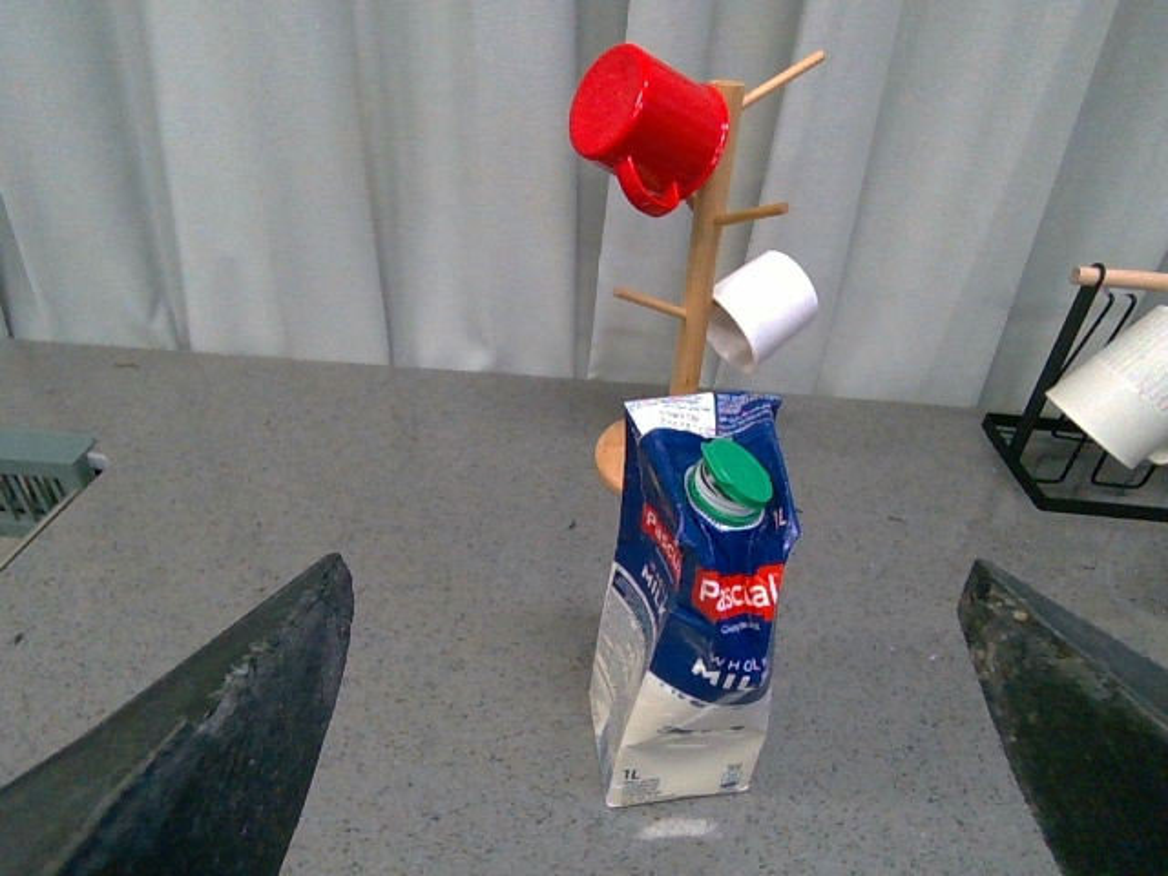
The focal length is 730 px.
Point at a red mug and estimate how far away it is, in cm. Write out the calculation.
Pixel: (654, 126)
Edge pixels: (576, 94), (714, 168)
Size in the image = sqrt((714 - 576)^2 + (168 - 94)^2) = 157 px
Physical size ≈ 9.2 cm
Depth = focal length * physical size / size in the image = 730 * 9.2 / 157 = 42.8 cm
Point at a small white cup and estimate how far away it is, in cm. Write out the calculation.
Pixel: (763, 302)
Edge pixels: (714, 346), (802, 269)
Size in the image = sqrt((802 - 714)^2 + (346 - 269)^2) = 117 px
Physical size ≈ 8.6 cm
Depth = focal length * physical size / size in the image = 730 * 8.6 / 117 = 53.7 cm
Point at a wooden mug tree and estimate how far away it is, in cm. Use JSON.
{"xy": [712, 218], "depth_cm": 47.4}
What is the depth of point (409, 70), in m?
0.579
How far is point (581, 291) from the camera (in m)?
0.679
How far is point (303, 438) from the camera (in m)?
0.609
